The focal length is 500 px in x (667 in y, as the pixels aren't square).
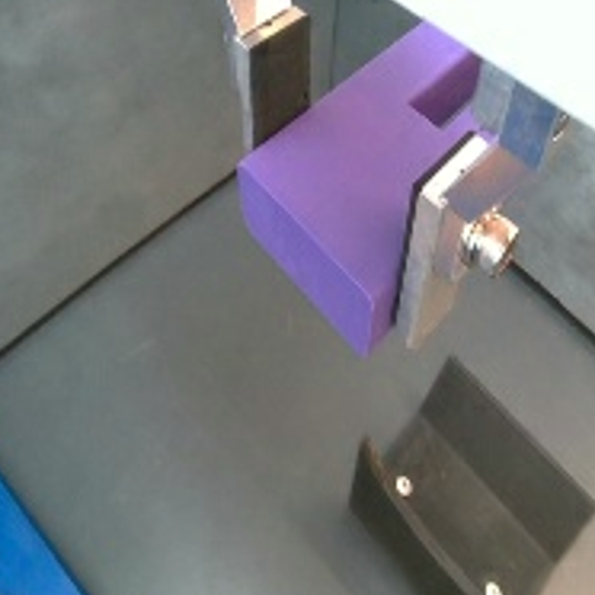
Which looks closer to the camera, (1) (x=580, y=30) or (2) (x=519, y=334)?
(1) (x=580, y=30)

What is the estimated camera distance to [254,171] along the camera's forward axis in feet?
0.473

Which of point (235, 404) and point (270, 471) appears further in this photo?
point (235, 404)

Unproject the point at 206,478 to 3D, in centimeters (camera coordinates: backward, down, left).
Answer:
(-35.3, 9.7, 6.5)

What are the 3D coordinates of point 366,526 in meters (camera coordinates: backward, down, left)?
(-0.336, 0.118, -0.047)

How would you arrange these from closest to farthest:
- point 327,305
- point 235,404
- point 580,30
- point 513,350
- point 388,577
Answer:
1. point 580,30
2. point 327,305
3. point 388,577
4. point 235,404
5. point 513,350

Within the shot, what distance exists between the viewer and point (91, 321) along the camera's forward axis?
416 mm

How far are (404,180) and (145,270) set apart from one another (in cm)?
34.1

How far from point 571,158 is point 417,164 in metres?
0.340

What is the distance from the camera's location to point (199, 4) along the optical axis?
0.464m

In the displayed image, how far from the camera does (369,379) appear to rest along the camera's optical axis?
392 mm

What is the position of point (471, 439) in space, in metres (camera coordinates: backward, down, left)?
(-0.349, 0.076, -0.124)

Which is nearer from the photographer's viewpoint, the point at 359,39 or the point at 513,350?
the point at 513,350

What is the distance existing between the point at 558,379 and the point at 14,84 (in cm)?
45.9

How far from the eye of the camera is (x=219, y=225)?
18.33 inches

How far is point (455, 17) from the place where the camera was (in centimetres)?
8.1

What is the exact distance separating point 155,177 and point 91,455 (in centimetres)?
19.0

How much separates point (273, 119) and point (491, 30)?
0.085m

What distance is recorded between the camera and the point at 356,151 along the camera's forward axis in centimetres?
14.8

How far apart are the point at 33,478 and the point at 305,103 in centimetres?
30.6

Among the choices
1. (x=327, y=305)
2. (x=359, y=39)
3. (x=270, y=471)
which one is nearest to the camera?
(x=327, y=305)

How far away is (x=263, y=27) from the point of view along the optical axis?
5.51 inches

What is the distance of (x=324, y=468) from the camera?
1.171 ft
